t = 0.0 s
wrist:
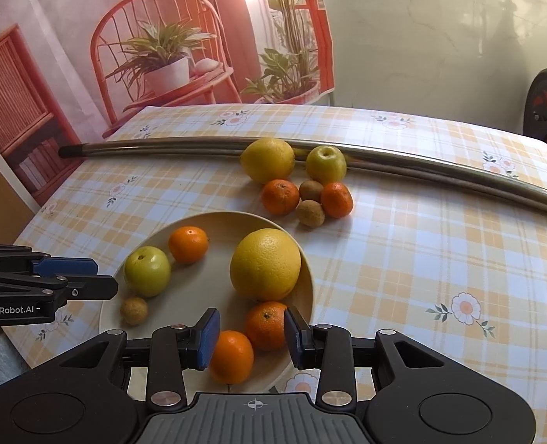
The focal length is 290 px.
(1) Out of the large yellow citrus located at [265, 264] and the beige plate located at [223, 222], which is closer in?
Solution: the large yellow citrus
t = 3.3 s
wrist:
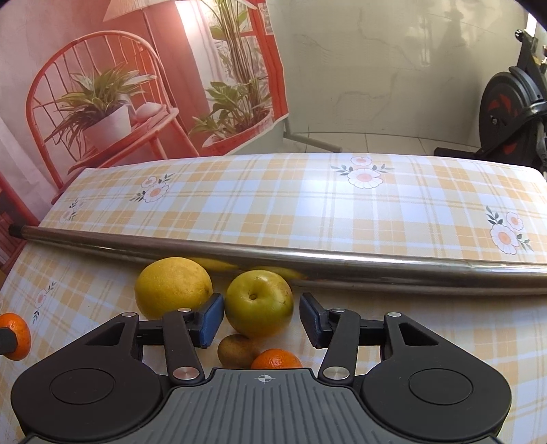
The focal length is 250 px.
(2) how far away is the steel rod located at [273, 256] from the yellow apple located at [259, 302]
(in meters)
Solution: ~0.044m
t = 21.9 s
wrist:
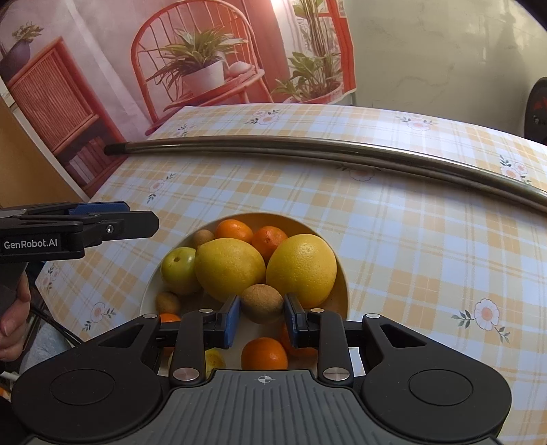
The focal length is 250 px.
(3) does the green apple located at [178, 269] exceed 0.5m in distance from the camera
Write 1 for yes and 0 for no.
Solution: 0
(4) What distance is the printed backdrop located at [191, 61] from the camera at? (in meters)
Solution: ~0.624m
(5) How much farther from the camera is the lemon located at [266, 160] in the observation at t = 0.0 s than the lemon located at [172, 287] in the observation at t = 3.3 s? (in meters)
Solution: 0.155m
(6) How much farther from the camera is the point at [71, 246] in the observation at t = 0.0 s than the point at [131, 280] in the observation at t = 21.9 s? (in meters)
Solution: 0.049m
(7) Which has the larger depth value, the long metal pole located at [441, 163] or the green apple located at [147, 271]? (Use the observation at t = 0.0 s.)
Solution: the long metal pole
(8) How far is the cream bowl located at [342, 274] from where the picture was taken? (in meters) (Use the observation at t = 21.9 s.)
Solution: ~0.197m
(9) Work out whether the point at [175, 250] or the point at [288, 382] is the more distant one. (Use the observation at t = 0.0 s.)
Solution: the point at [175, 250]
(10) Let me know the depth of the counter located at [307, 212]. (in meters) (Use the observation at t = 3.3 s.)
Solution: ~0.246m
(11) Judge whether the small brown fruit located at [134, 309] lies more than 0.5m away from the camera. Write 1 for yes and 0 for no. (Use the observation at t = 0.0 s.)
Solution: 0
